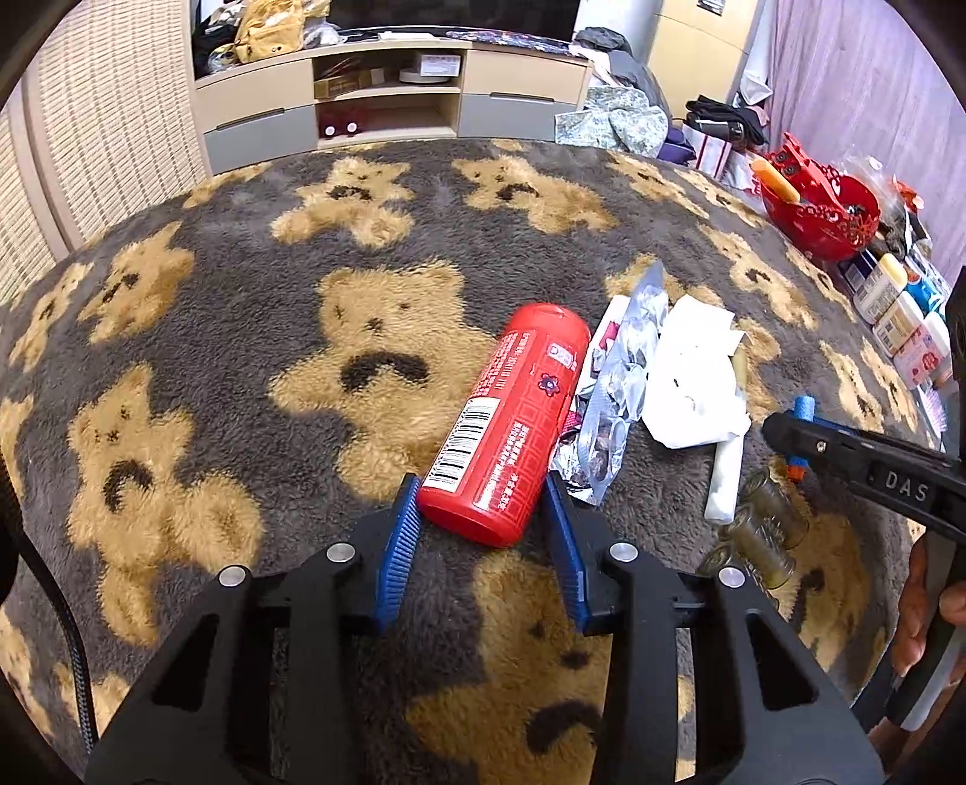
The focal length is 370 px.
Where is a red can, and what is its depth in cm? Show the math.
Pixel: (514, 423)
Edge pixels: (466, 401), (556, 442)
Size in the image = sqrt((556 - 466)^2 + (442 - 401)^2) = 99 px
Physical size ≈ 3.2 cm
Depth = focal length * physical size / size in the image = 370 * 3.2 / 99 = 12.0 cm
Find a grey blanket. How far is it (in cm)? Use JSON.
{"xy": [254, 290], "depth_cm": 16.5}
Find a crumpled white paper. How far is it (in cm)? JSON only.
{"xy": [695, 381], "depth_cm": 14.5}
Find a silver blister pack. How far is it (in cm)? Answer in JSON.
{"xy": [622, 387], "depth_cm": 13.2}
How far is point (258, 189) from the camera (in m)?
0.228
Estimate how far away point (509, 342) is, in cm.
13.7
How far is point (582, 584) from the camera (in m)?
0.068
